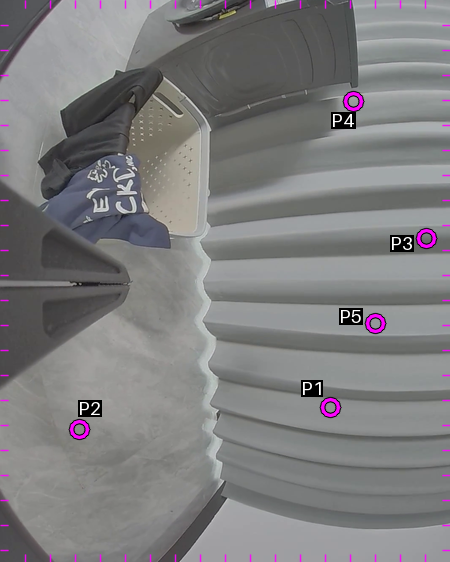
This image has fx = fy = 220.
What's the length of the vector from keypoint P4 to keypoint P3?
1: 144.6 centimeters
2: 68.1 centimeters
2
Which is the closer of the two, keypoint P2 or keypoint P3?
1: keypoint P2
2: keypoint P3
1
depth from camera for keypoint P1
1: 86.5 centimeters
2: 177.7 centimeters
1
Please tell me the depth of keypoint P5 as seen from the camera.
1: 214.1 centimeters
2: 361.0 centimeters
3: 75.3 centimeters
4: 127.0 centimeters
3
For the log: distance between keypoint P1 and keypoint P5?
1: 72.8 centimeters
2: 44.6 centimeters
2
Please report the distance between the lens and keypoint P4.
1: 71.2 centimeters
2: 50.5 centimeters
1
